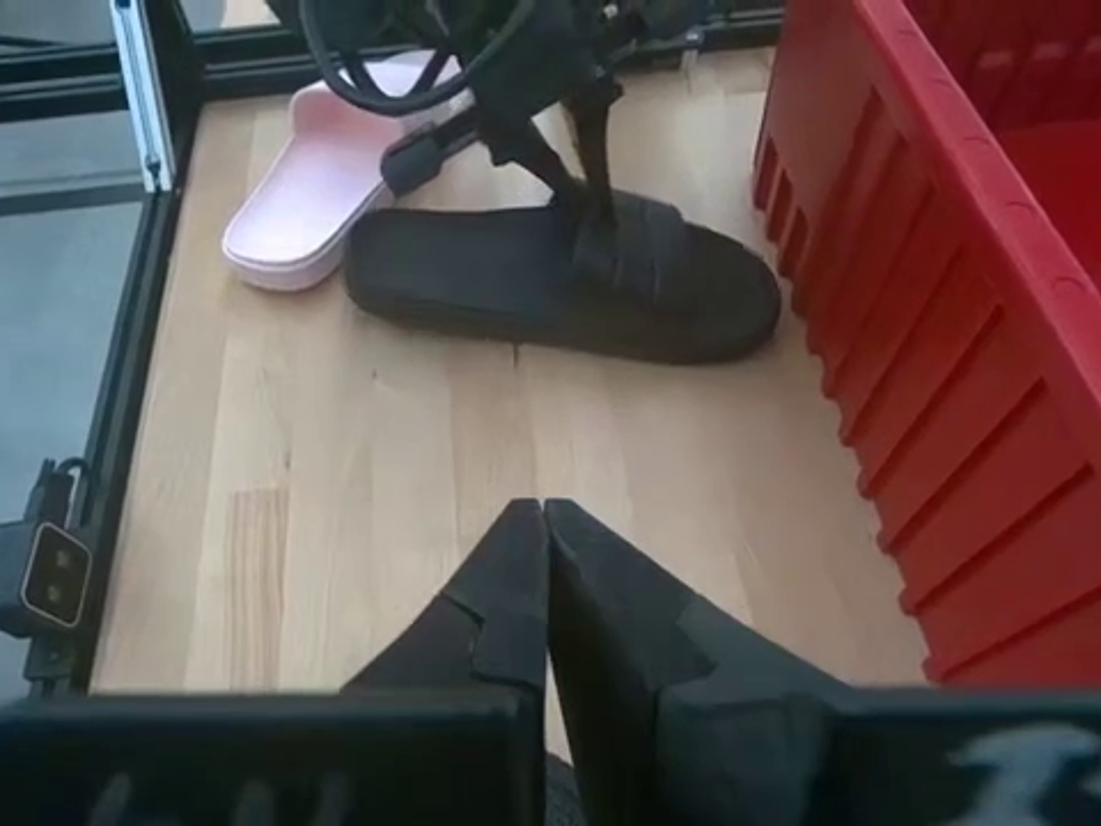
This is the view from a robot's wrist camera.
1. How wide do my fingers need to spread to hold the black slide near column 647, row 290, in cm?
7.4 cm wide.
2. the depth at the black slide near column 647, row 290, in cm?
42.2 cm from the camera.
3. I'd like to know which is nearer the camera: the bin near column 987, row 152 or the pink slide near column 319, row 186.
It looks like the bin is nearer.
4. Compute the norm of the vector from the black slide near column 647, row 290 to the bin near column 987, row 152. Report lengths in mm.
approx 191 mm
